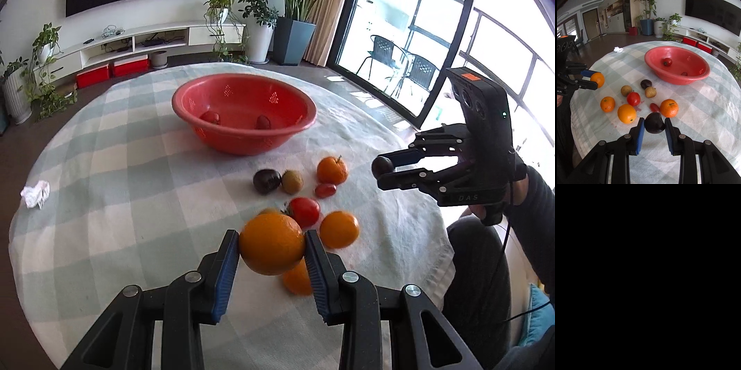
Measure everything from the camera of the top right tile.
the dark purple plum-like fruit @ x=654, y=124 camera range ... 105 mm
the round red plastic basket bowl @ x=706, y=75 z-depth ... 176 mm
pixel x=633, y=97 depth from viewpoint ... 186 mm
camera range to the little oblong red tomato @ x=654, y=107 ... 180 mm
